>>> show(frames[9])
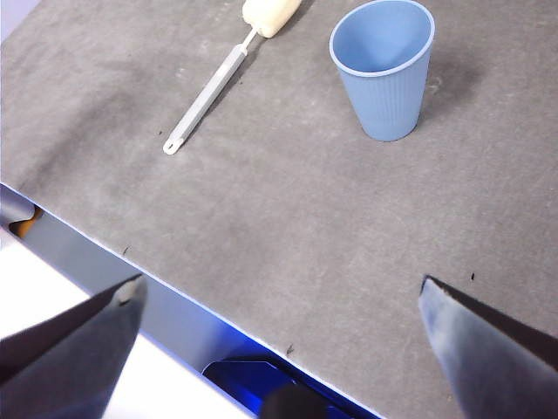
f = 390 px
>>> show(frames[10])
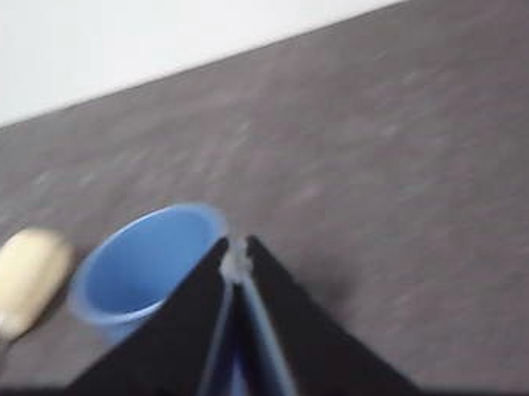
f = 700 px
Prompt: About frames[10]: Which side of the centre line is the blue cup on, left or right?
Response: Left.

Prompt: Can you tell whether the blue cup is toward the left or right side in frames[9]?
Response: Right.

